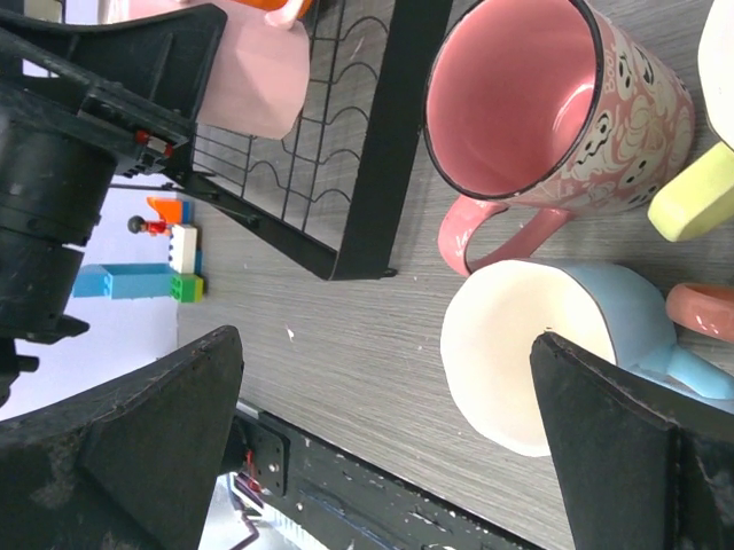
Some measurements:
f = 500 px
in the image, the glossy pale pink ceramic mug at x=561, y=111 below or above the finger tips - above
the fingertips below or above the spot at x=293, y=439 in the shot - above
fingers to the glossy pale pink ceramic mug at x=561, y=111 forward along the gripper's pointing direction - 18 cm
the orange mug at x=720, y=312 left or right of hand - right
